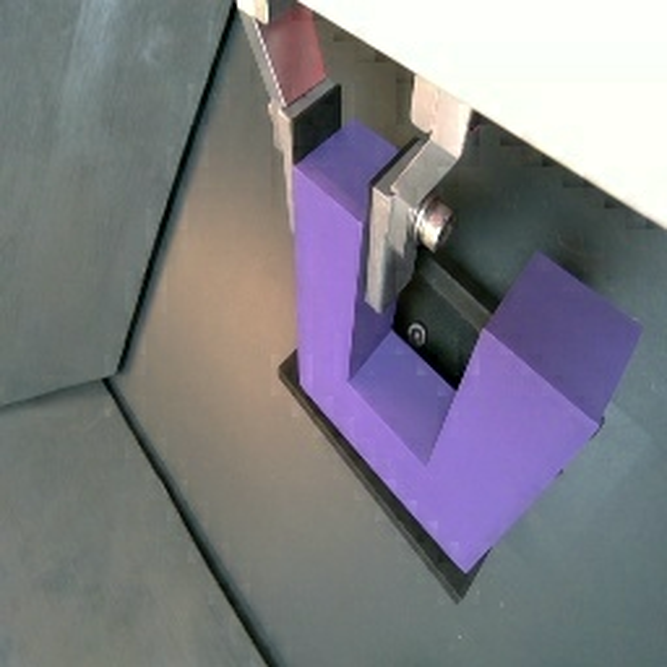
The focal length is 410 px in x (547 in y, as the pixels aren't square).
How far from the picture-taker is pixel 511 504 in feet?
0.408

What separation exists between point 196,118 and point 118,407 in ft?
0.647

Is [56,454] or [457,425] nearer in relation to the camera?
[457,425]

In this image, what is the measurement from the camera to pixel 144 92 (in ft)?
0.889

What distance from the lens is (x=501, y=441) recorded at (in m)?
0.116

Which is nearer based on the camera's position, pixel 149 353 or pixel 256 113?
pixel 256 113

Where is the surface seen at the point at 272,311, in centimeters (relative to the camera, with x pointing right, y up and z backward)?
(-3.5, 1.0, -26.5)

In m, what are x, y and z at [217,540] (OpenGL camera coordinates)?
(-0.081, -0.117, -0.303)

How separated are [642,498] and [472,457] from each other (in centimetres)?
10.0

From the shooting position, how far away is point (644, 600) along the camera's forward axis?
0.173 metres

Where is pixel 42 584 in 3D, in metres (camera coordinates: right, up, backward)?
(-0.205, -0.137, -0.292)

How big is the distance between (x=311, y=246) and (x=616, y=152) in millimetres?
97

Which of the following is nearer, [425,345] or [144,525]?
[425,345]

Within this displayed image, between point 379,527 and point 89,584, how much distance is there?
0.712 ft

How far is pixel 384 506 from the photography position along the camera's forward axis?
0.630 feet

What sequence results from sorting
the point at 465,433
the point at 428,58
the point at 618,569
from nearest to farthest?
the point at 428,58 < the point at 465,433 < the point at 618,569

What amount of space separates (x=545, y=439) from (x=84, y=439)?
350mm

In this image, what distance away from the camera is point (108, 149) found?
0.921ft

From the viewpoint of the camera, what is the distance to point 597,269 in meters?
0.175

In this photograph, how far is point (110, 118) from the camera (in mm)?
274

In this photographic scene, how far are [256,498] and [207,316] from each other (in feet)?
0.341

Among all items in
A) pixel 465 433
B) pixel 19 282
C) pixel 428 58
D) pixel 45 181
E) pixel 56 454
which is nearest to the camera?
pixel 428 58

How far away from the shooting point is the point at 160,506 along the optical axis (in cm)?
31.6
